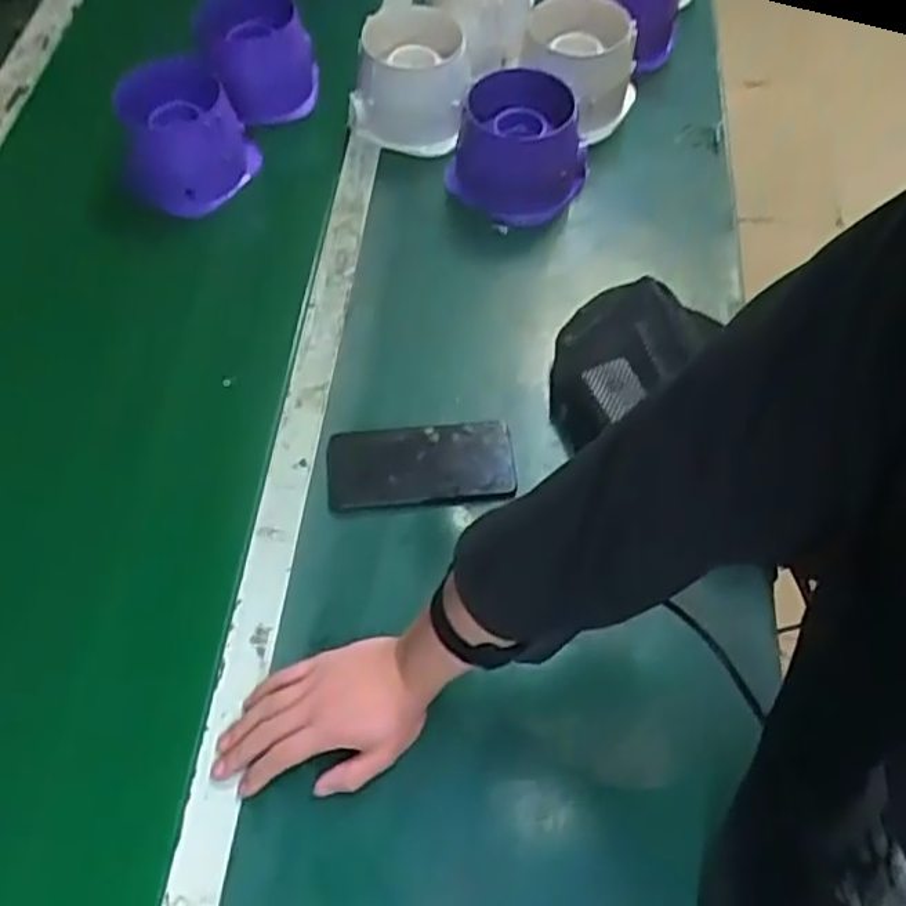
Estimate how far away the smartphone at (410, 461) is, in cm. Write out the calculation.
Opposite edges: (327, 474), (513, 459)
Actual size parallel to the image plane ~ 16.7 cm
Size in pixels = sqrt((513 - 327)**2 + (474 - 459)**2) = 187 px
Focal length ~ 850 px
Depth = focal length * actual size / size in pixels = 850 * 16.7 / 187 = 75.9 cm
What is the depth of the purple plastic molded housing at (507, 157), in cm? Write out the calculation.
Opposite edges: (515, 68), (515, 227)
Actual size parallel to the image plane ~ 17.3 cm
Size in pixels = 227 - 68 = 159 px
Depth = focal length * actual size / size in pixels = 850 * 17.3 / 159 = 92.5 cm
